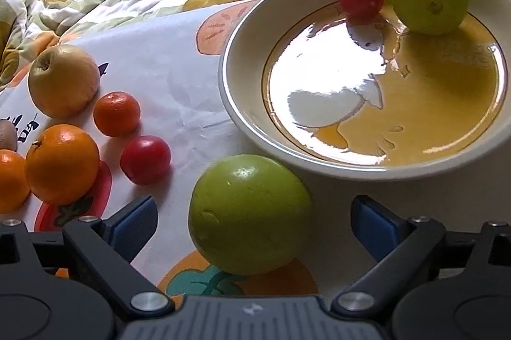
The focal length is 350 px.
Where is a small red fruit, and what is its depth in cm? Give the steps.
Position in the image: (145, 157)
Opposite edges: (145, 136), (145, 185)
Size in pixels = 185 - 136 = 49 px
Real size ≈ 3.2 cm
Depth = focal length * real size / size in pixels = 350 * 3.2 / 49 = 22.9 cm
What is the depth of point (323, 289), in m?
0.146
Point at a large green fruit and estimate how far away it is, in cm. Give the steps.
Position in the image: (250, 210)
Opposite edges: (189, 215), (311, 215)
Size in pixels = 311 - 189 = 122 px
Real size ≈ 4.4 cm
Depth = focal length * real size / size in pixels = 350 * 4.4 / 122 = 12.6 cm
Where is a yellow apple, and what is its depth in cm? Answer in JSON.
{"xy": [63, 76], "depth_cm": 28.6}
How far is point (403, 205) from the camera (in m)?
0.157
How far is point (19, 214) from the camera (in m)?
0.251
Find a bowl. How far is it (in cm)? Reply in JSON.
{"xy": [247, 51], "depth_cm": 23.9}
